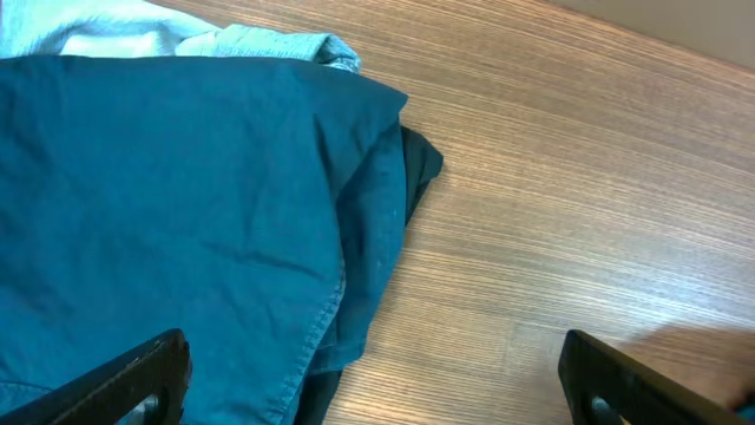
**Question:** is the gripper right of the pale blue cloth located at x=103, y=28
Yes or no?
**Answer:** Yes.

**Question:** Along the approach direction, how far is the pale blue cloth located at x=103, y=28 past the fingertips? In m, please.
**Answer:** 0.200m.

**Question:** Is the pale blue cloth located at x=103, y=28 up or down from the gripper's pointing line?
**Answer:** Up.

